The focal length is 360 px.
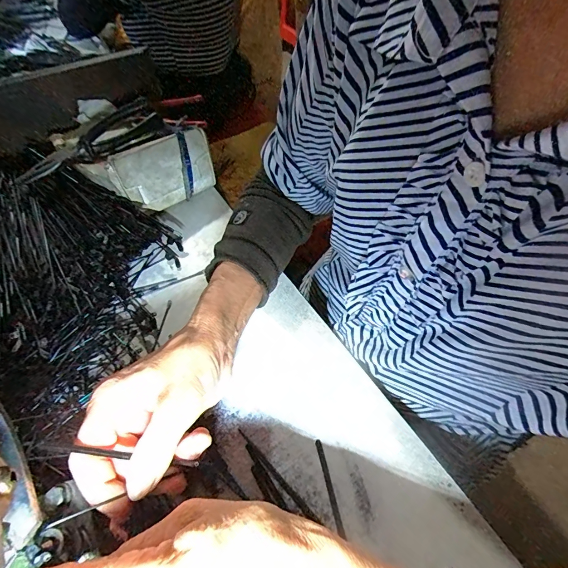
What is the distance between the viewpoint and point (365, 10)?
198mm

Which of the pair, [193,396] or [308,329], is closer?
[193,396]

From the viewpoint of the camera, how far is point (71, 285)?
34.2 centimetres

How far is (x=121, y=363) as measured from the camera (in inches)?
12.42

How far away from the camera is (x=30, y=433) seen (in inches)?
10.31

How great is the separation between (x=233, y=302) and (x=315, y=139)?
14.7 cm

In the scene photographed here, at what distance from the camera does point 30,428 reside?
0.867ft

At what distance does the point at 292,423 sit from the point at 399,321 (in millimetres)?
117

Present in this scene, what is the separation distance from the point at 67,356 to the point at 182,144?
0.268 metres

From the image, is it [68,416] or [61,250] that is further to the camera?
[61,250]

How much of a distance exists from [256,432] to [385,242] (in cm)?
17.4

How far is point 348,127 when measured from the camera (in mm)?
238

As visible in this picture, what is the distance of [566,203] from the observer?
147mm

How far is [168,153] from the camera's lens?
16.65 inches

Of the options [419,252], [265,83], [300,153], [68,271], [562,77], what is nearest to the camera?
[562,77]

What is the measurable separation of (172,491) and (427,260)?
0.202m

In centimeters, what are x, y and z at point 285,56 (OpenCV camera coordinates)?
(0.8, -114.5, 180.0)

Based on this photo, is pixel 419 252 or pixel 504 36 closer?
pixel 504 36

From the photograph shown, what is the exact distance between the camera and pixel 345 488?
25.2 cm

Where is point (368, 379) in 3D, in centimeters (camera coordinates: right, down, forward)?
(7.1, 8.1, 30.1)

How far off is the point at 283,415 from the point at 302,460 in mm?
36

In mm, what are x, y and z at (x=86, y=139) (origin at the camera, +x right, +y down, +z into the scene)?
(-240, -176, 435)

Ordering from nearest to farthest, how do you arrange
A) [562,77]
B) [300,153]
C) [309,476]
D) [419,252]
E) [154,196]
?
[562,77]
[419,252]
[309,476]
[300,153]
[154,196]
